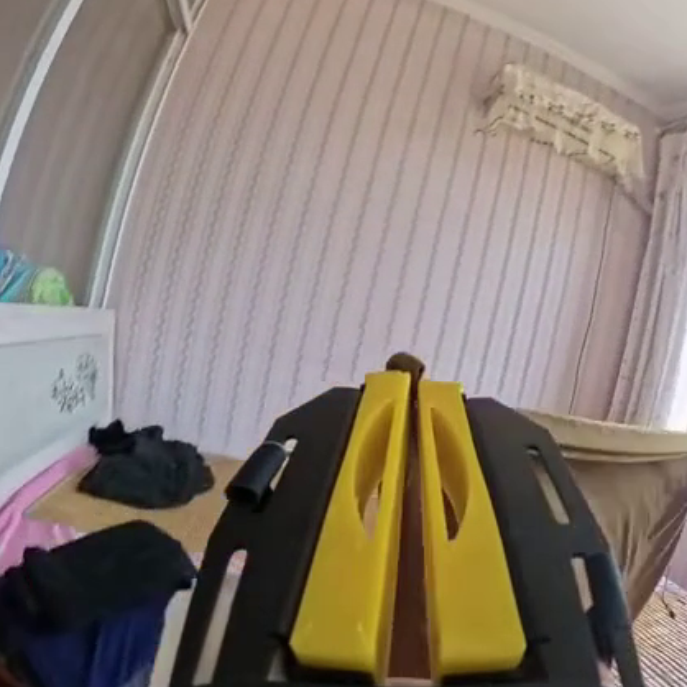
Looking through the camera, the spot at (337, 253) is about 2.28 m away.
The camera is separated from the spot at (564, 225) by 2.49 m.
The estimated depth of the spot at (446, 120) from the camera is 2.35 m.
